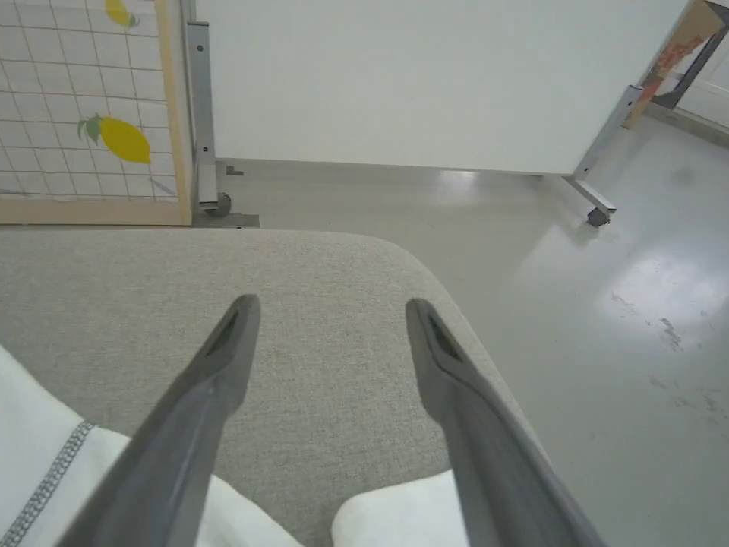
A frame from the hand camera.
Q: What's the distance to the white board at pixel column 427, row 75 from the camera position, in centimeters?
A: Looks like 89.2 cm.
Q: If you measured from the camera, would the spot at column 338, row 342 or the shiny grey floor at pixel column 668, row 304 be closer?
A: The spot at column 338, row 342 is closer.
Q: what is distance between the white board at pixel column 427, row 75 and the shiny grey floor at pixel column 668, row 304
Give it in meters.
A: The distance is about 0.839 m.
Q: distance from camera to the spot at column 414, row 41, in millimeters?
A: It's about 829 mm away.
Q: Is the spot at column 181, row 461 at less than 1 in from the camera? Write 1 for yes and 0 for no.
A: 0
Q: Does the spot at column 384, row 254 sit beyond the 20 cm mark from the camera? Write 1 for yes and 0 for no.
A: 1
